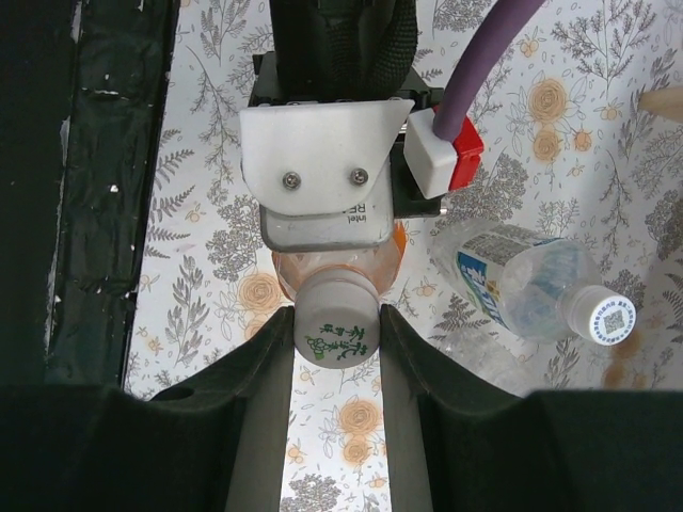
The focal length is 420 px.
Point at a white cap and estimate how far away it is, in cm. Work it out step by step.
Position in the image: (337, 301)
Opposite edges: (336, 269), (336, 368)
Apparent size = 368 − 269 = 99 px
Physical size ≈ 3.3 cm
Depth = focal length × physical size / apparent size = 420 × 3.3 / 99 = 14.0 cm
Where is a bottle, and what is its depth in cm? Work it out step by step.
Position in the image: (535, 282)
Opposite edges: (520, 336), (546, 237)
Apparent size = √((546 − 520)² + (336 − 237)²) = 102 px
Physical size ≈ 6.9 cm
Depth = focal length × physical size / apparent size = 420 × 6.9 / 102 = 28.4 cm
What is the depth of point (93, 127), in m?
0.34
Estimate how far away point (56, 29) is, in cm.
32.2
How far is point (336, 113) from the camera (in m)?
0.12
